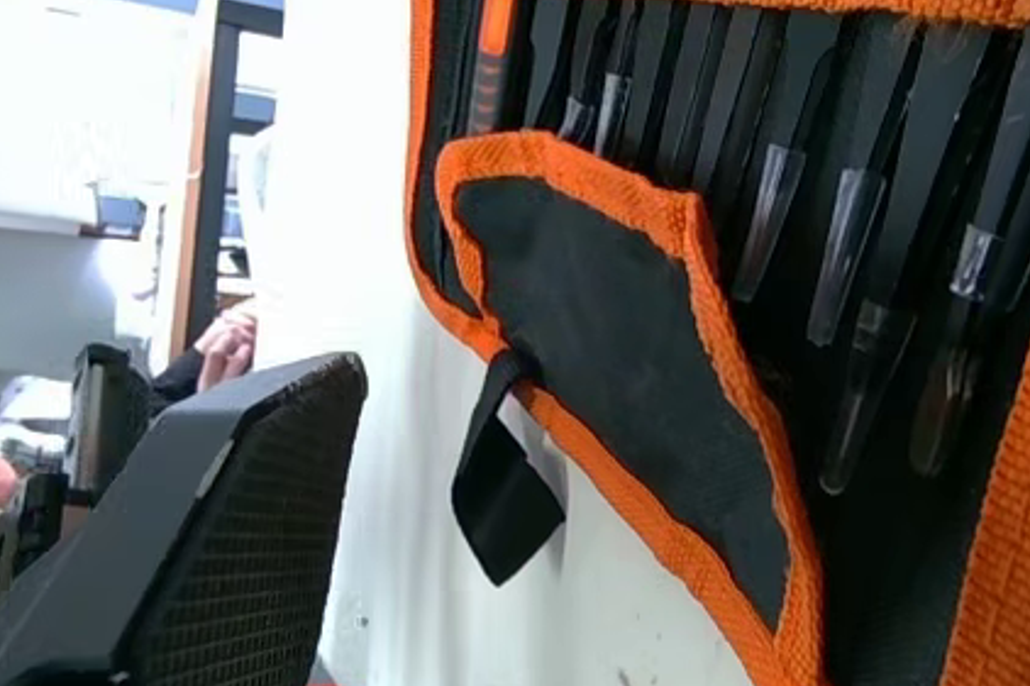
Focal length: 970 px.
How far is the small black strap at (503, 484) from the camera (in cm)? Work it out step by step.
True size ≈ 4.0 cm
Opposite edges: (483, 386), (520, 568)
Size in the image = sqrt((520 - 483)^2 + (568 - 386)^2) = 186 px
Distance = focal length * true size / size in the image = 970 * 4.0 / 186 = 20.9 cm
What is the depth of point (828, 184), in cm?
11.7
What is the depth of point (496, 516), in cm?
20.7
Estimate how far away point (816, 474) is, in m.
0.11
